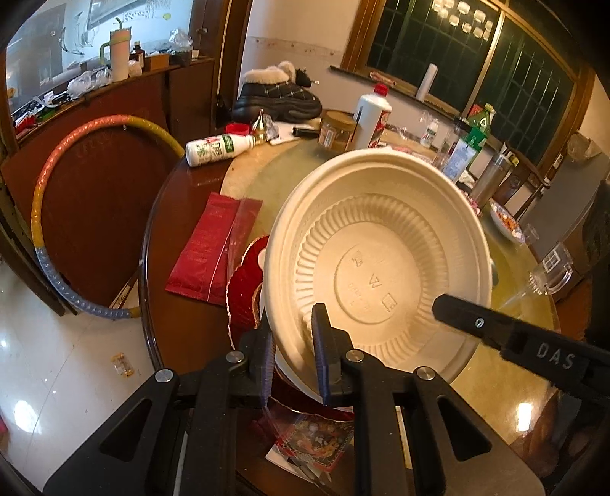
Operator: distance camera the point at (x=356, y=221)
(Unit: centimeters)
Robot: Somewhere near 15.1 centimeters.
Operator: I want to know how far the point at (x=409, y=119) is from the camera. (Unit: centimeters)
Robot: 135.4 centimeters.
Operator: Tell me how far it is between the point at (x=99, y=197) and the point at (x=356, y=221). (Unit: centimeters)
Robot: About 105.5 centimeters apart.
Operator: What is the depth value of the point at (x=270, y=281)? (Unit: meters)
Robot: 0.099 meters.
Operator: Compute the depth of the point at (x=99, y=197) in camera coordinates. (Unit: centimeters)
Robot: I'd estimate 72.3 centimeters.
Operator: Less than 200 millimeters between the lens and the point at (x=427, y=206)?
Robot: Yep
